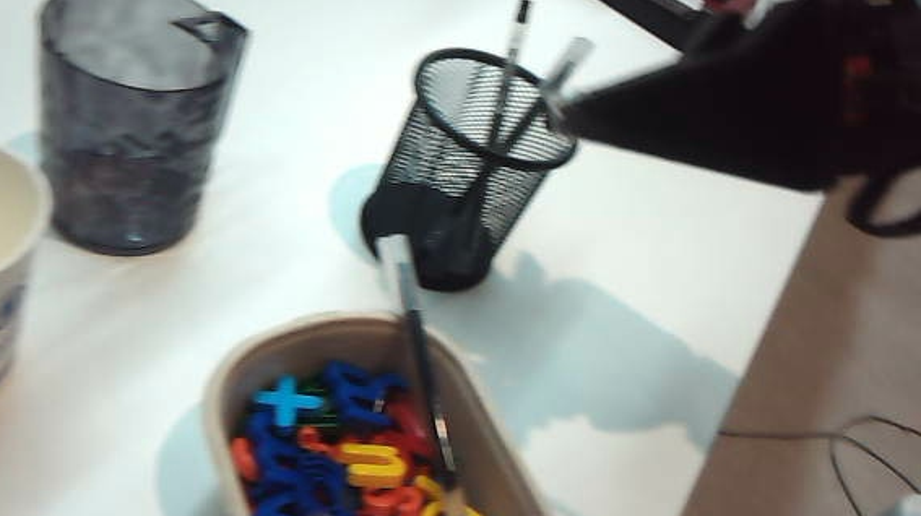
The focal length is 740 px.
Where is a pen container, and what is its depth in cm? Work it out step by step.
Location: (463, 171)
Opposite edges: (403, 128), (522, 211)
Span in the image = √((522 - 403)² + (211 - 128)²) = 145 px
Real span ≈ 7.4 cm
Depth = focal length × real span / span in the image = 740 × 7.4 / 145 = 37.8 cm
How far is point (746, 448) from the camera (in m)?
1.435
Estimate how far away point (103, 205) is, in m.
0.322
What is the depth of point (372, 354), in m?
0.317
